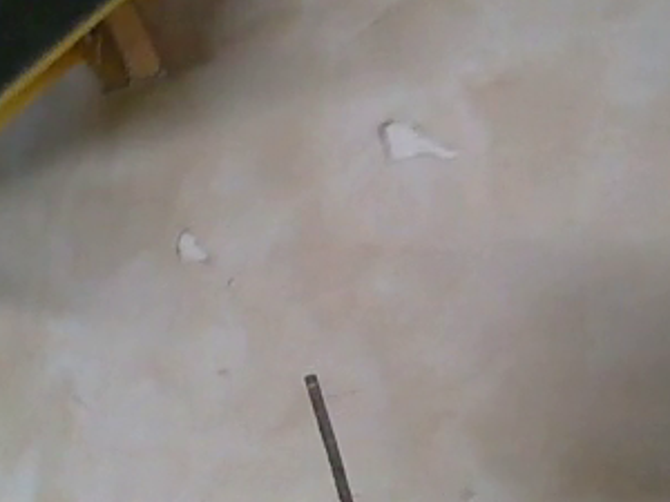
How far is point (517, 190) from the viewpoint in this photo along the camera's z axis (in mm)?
138

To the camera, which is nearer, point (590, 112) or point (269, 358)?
point (590, 112)

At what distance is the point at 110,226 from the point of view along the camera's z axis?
0.196m

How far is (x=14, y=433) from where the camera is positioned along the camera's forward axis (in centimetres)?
20.0

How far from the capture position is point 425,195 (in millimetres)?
148

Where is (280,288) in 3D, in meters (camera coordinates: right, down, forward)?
(-0.010, 0.007, 0.163)

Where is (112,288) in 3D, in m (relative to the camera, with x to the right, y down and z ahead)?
(-0.048, 0.008, 0.191)

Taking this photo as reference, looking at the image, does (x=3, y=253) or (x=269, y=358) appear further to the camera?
(x=3, y=253)

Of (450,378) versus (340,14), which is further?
(340,14)

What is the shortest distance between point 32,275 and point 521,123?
4.92 inches

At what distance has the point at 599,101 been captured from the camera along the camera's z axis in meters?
0.133

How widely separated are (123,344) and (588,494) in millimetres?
103

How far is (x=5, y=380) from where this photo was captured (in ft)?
0.679

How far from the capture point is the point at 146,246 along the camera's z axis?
188 mm

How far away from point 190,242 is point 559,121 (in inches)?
3.13

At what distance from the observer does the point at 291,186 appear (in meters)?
0.167
